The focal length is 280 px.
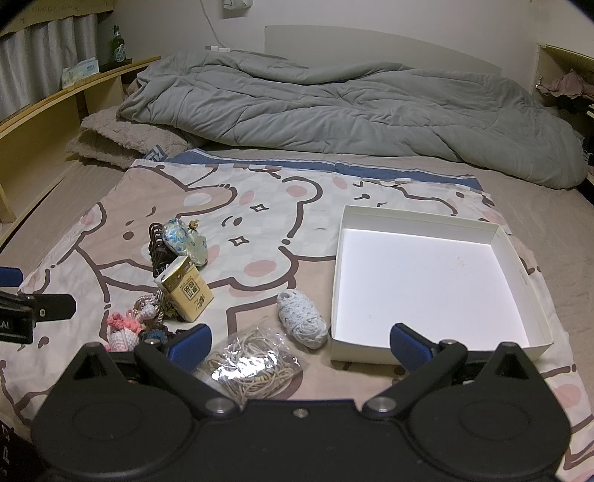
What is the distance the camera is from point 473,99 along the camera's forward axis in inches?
32.29

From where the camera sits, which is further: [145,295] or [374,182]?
[374,182]

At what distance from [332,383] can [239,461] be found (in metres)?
0.276

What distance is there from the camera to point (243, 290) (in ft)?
1.267

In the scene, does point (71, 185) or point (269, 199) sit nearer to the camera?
point (269, 199)

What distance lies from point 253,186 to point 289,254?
22.4cm

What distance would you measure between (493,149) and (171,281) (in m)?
0.967

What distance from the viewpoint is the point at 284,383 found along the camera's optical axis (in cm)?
28.8

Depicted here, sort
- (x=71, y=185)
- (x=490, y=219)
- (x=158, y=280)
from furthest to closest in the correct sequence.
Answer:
(x=71, y=185), (x=490, y=219), (x=158, y=280)

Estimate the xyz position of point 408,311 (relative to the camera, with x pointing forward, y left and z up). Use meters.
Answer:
(0.361, -0.147, -0.075)

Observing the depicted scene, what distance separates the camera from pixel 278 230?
0.488 meters

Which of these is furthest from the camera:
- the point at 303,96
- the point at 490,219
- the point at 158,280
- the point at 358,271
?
the point at 303,96

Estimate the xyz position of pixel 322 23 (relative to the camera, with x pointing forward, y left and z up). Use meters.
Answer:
(0.888, -0.081, 1.031)

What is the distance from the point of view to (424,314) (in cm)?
35.6

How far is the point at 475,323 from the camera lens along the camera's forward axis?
0.340 metres

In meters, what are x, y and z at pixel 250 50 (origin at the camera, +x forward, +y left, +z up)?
(1.001, 0.249, 0.964)

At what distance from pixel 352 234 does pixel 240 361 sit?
28.8 cm

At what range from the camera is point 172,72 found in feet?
2.536

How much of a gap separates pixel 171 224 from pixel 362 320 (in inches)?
12.24

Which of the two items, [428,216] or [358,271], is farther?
[428,216]

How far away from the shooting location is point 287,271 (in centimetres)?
41.7

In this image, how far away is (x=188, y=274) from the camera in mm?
335

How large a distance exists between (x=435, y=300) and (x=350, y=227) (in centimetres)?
19.6
